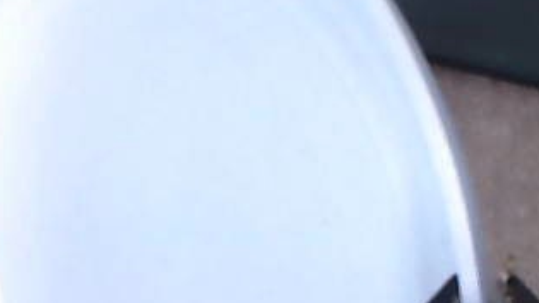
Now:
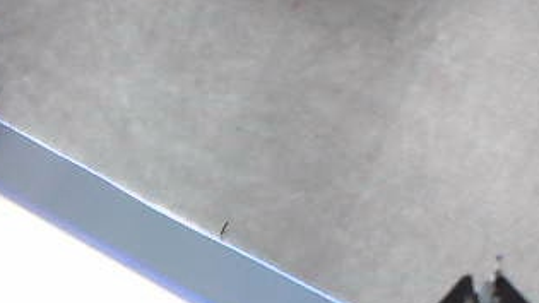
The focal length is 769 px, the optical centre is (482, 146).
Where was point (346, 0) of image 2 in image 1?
hidden
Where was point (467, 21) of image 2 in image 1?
hidden
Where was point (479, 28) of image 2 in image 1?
hidden
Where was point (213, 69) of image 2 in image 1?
out of view
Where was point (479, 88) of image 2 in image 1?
hidden
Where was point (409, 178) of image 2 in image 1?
out of view
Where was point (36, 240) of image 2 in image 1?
out of view
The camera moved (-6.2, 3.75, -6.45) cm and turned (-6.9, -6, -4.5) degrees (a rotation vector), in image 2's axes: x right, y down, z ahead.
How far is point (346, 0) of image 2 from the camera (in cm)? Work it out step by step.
Same point in image 1: hidden, so can't triangulate
Depth by eye ≈ 46.1 cm
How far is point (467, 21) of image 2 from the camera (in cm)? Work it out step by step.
Same point in image 1: hidden, so can't triangulate
Depth by eye ≈ 43.1 cm
